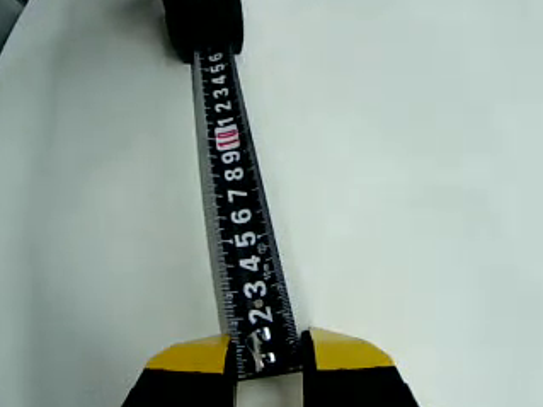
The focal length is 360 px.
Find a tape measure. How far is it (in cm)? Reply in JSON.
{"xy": [257, 319], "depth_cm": 11.7}
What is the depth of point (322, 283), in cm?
13.7
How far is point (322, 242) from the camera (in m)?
0.147
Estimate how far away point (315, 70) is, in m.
0.201
